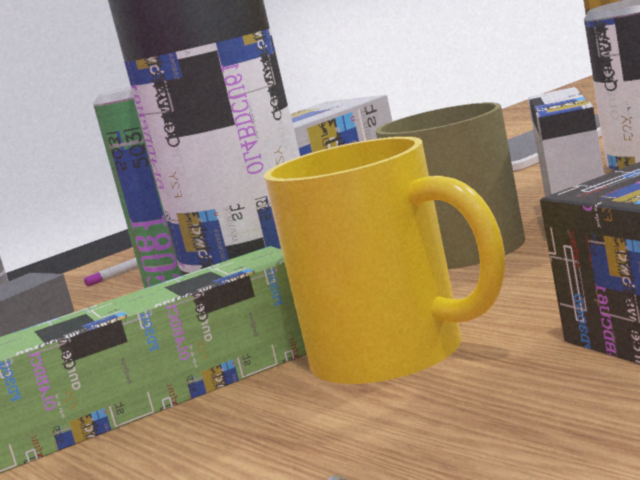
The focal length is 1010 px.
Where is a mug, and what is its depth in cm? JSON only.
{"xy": [377, 258], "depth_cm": 41.6}
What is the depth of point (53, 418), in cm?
43.1
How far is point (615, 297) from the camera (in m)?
0.387
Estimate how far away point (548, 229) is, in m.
0.411
